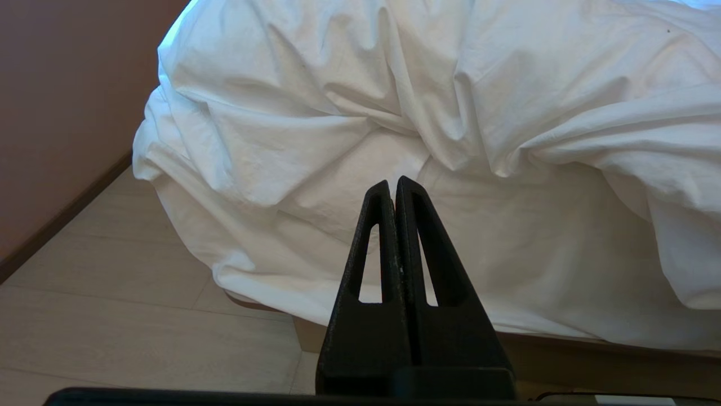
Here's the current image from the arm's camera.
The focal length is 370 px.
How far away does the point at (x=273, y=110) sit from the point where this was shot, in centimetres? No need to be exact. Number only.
40
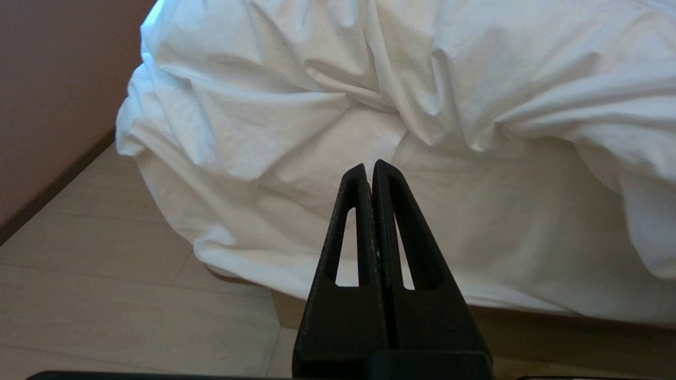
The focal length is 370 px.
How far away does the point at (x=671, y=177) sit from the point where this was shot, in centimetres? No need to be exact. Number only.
23
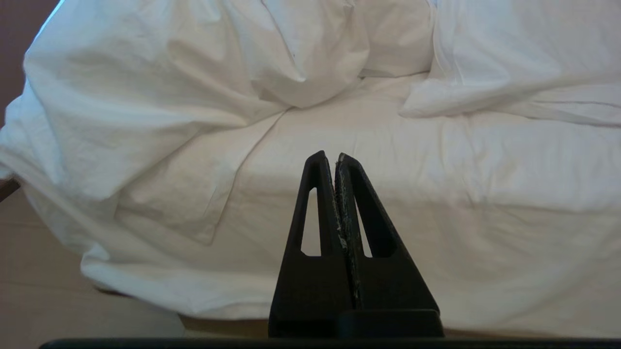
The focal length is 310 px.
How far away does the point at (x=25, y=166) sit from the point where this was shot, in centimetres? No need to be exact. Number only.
43
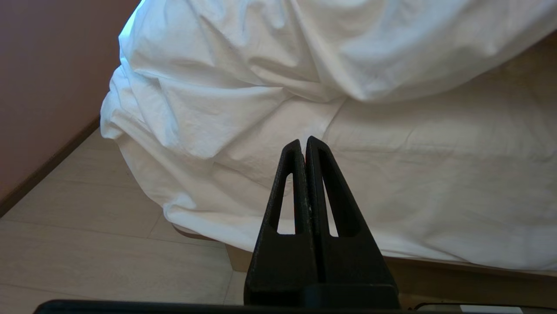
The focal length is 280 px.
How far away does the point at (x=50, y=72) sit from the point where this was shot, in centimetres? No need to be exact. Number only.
113
